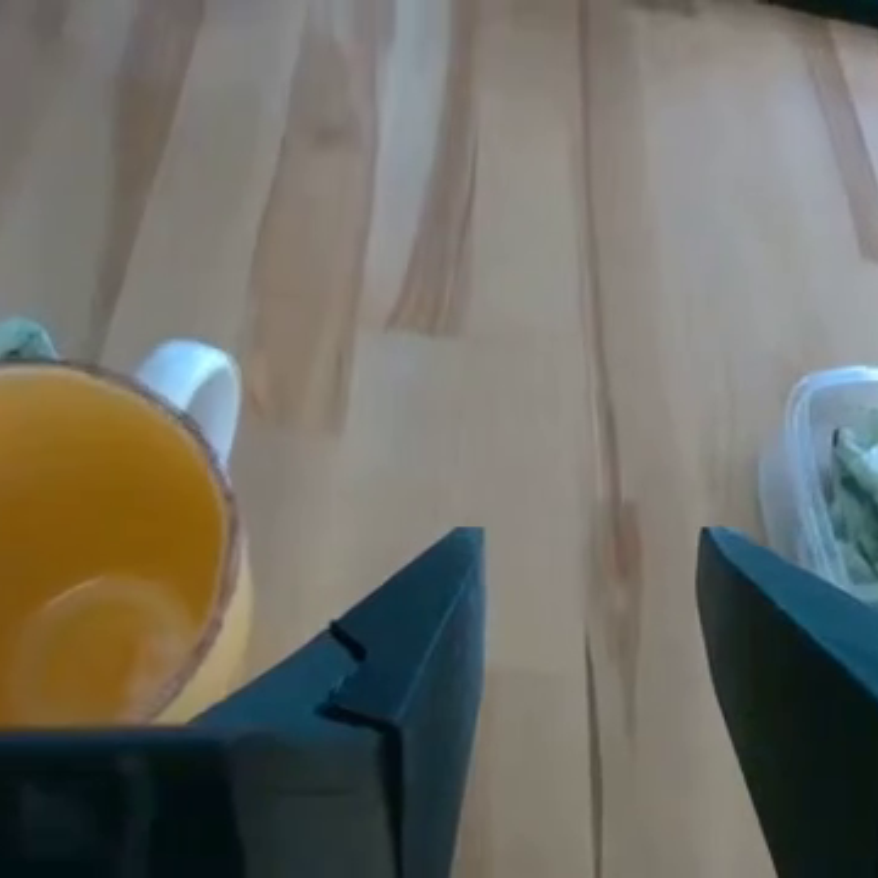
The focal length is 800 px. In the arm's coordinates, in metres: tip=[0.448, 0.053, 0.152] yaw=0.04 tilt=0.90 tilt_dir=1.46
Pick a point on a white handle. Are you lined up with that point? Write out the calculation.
White handle: pixel (189, 369)
Where the gripper would land if lowered straight down: (472, 754)
Error right in the picture ≈ -0.083 m
Error up in the picture ≈ 0.073 m
Picture right, in the arm's axes = (cos(yaw), sin(yaw)) = (cos(0.04), sin(0.04)) = (0.999, 0.040)
Picture up, in the arm's axes = (-sin(yaw), cos(yaw)) = (-0.040, 0.999)
Move = error right * picture right + error up * picture up = -0.083 * (0.999, 0.040) + 0.073 * (-0.040, 0.999) = (-0.086, 0.070) m
New position = tip + move = (0.448, 0.053) + (-0.086, 0.070) = (0.362, 0.123) m
Distance to move = sqrt((-0.086)^2 + 0.070^2) = 0.111 m
Lined up (within 0.02 m)? 0.111 >= 0.02, so no
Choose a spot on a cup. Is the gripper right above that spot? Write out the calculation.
Cup: pixel (6, 574)
Where the gripper would land if lowered straight down: (472, 754)
Error right in the picture ≈ -0.129 m
Error up in the picture ≈ 0.033 m
Picture right, in the arm's axes = (cos(yaw), sin(yaw)) = (cos(0.04), sin(0.04)) = (0.999, 0.040)
Picture up, in the arm's axes = (-sin(yaw), cos(yaw)) = (-0.040, 0.999)
Move = error right * picture right + error up * picture up = -0.129 * (0.999, 0.040) + 0.033 * (-0.040, 0.999) = (-0.130, 0.028) m
New position = tip + move = (0.448, 0.053) + (-0.130, 0.028) = (0.318, 0.081) m
Distance to move = sqrt((-0.130)^2 + 0.028^2) = 0.133 m
Lined up (within 0.02 m)? 0.133 >= 0.02, so no
